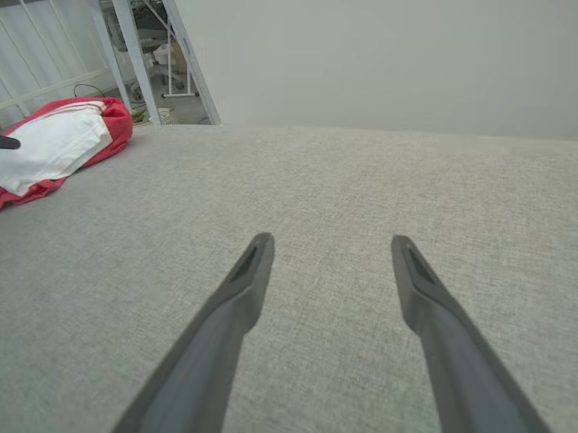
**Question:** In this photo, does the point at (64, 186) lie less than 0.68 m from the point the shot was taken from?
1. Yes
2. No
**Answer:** 1

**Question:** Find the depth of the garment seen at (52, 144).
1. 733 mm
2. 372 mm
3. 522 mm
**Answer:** 2

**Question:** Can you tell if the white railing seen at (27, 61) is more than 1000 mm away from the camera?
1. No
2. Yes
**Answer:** 2

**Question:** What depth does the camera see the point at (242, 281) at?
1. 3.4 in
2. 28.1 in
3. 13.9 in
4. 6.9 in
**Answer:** 1

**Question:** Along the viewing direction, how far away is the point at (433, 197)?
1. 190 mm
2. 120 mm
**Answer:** 1

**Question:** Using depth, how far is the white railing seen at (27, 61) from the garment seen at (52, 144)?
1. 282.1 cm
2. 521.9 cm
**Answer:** 1

